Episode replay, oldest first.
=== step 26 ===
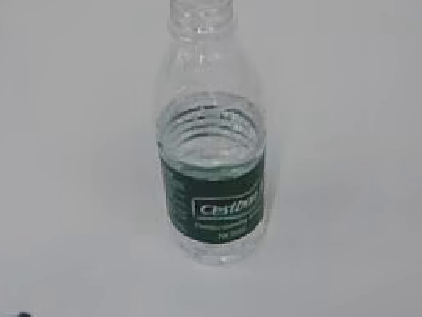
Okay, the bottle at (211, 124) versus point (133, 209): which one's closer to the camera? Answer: bottle at (211, 124)
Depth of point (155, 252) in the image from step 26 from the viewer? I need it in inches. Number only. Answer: 18.4
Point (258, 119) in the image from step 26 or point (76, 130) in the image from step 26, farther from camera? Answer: point (76, 130) in the image from step 26
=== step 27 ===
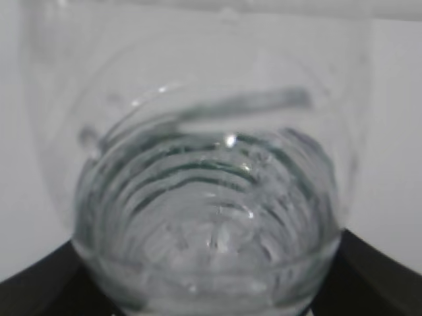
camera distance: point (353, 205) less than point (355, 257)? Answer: no
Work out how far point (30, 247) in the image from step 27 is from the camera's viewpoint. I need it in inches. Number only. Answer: 6.4
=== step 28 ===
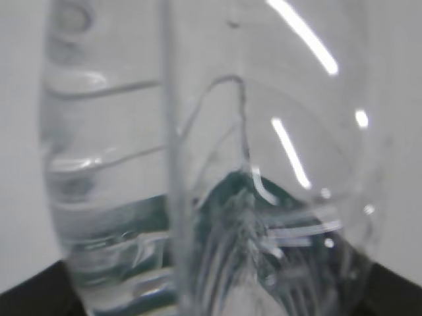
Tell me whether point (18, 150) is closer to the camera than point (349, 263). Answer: no
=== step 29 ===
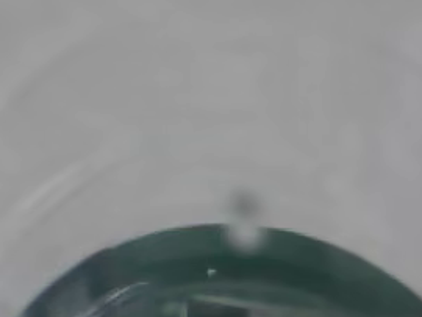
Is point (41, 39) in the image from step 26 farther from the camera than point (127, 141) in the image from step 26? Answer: yes
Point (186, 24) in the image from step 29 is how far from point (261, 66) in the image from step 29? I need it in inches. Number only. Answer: 1.7
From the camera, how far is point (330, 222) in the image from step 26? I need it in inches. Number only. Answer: 18.7
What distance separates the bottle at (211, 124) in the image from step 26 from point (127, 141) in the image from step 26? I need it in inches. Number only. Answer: 6.2
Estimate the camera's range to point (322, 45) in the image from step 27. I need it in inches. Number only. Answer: 12.5
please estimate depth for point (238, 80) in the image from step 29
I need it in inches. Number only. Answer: 15.2
